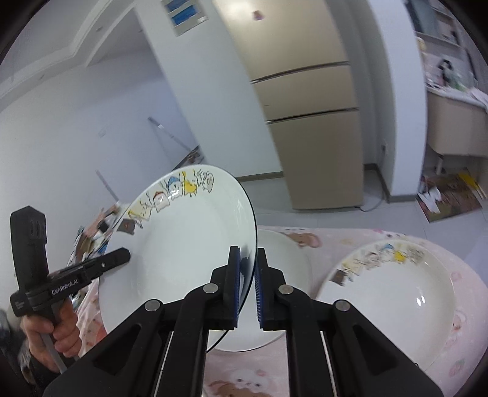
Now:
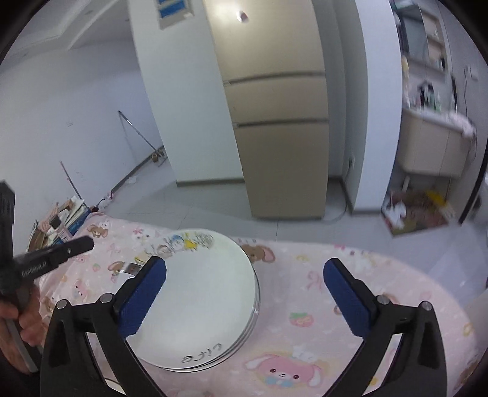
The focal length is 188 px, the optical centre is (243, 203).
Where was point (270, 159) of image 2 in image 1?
[306, 152]
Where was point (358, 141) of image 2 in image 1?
[388, 126]
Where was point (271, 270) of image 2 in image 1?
[319, 253]
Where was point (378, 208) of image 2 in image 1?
[414, 194]
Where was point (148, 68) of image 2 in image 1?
[173, 74]
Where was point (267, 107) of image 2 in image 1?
[297, 100]
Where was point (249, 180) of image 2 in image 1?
[288, 173]
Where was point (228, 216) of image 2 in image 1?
[269, 210]
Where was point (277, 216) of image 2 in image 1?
[317, 207]
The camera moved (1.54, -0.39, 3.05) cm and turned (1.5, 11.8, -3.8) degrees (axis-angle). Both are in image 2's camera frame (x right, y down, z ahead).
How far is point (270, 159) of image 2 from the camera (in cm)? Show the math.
Same point in image 1: (306, 152)
Lens distortion: small
With the camera's turn undone = (306, 152) rotated by (-1.5, -11.8, 3.8) degrees = (268, 162)
Shift in y = 162 - 159 = 3 px, too small to triangulate
Depth ≈ 104.6 cm
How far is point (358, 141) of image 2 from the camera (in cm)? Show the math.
Same point in image 1: (388, 126)
Lens distortion: too large to triangulate
Depth ≈ 101.6 cm
